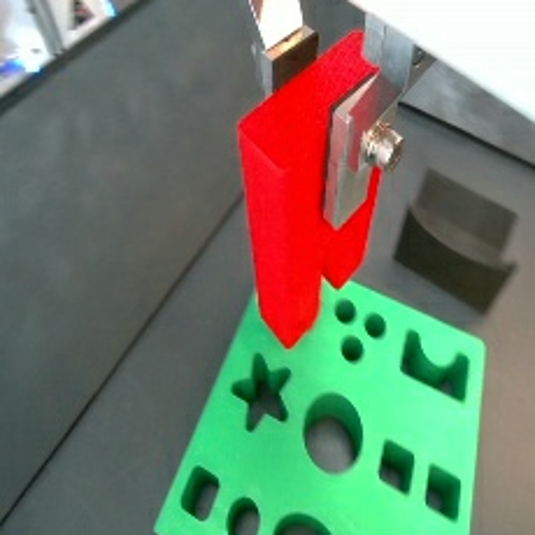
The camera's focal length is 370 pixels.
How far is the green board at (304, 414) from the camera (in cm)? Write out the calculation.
Real size ~ 24.6 cm
Endpoints: (203, 414), (478, 414)
Apparent size = 478 - 203 = 275 px
Distance = focal length * real size / apparent size = 370 * 24.6 / 275 = 33.1 cm
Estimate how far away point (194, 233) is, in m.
0.459
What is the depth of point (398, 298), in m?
0.437
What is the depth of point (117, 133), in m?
0.403
